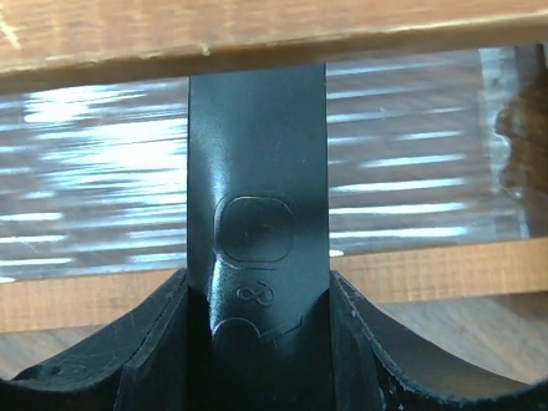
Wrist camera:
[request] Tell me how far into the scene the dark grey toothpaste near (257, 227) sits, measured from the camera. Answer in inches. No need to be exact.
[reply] 5 in.
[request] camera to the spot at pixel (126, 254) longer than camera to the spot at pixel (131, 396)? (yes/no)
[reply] Yes.
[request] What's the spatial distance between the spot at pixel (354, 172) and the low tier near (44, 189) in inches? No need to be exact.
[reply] 5 in.
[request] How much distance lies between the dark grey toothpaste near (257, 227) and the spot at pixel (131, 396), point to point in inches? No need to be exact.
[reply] 2 in.
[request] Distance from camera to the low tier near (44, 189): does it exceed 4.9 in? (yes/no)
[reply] Yes.
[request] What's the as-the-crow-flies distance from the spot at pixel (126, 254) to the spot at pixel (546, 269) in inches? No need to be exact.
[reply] 6 in.
